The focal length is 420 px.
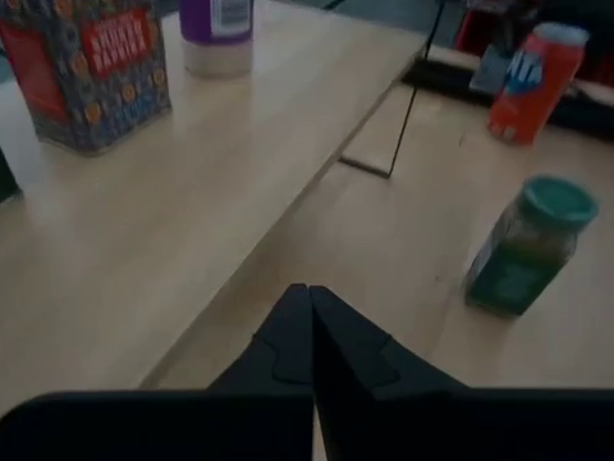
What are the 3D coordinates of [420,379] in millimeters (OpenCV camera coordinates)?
(16, 22, 62)

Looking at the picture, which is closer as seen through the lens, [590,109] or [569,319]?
[569,319]

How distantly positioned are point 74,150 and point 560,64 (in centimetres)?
49.0

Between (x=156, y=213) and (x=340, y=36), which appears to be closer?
(x=156, y=213)

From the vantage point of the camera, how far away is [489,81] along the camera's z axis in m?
0.617

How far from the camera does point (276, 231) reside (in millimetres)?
179

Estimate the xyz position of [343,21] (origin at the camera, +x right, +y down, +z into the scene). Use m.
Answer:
(0.031, -0.182, 0.365)

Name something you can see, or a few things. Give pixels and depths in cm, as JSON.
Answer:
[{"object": "shelf", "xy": [118, 243], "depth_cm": 15.6}]

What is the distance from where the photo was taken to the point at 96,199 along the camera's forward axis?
0.173 metres

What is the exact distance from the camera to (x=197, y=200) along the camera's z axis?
0.588ft

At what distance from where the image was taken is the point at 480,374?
0.306 metres

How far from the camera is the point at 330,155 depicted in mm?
215

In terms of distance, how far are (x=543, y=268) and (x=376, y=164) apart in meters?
0.232

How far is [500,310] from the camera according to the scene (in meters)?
0.335

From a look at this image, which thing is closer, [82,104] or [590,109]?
[82,104]

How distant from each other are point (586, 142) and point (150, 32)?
57.3cm

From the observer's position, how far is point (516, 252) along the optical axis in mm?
290

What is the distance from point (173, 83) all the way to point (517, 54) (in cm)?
41.7
